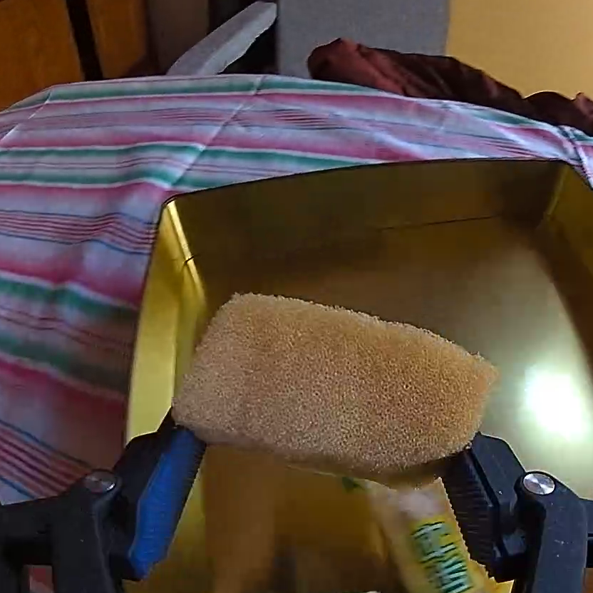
Please work out how wide the yellow sponge located at (337, 390) is.
3.9 cm or so.
